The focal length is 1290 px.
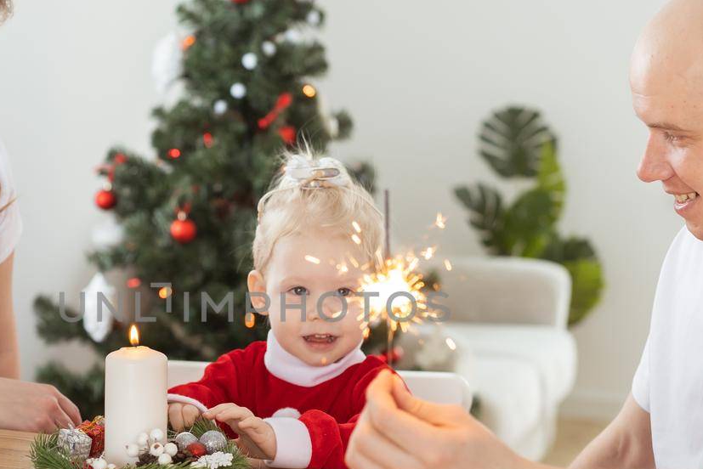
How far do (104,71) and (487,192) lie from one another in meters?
1.77

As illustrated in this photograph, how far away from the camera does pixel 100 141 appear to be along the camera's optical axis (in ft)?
13.1

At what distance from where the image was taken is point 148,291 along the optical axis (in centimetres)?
362

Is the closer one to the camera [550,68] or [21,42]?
[21,42]

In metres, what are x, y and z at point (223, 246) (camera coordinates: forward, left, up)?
(3.59, 0.36, -0.03)

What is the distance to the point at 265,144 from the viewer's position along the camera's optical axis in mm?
3538

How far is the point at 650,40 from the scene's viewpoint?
147 cm

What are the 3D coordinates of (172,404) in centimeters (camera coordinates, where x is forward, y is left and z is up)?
(152, 21, -20)

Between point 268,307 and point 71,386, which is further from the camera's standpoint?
point 71,386

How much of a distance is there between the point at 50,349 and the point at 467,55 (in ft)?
7.70

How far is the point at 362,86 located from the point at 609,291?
1338mm

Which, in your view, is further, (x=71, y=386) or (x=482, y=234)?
(x=482, y=234)

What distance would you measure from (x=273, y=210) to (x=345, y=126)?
1.96 meters

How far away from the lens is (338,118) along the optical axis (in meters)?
3.81

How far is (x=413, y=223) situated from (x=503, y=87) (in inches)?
26.0

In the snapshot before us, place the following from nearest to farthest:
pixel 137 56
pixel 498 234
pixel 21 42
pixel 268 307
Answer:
1. pixel 268 307
2. pixel 21 42
3. pixel 137 56
4. pixel 498 234

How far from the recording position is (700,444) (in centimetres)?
164

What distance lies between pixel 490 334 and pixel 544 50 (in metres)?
1.38

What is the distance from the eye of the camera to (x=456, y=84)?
5.42m

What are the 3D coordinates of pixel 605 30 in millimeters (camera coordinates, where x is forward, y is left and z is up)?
(5269, -1006, 810)

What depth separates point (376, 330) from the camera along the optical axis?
11.9 feet

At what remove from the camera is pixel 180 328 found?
11.9 ft

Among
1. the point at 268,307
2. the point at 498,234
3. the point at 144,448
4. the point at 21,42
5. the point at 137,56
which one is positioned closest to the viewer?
the point at 144,448
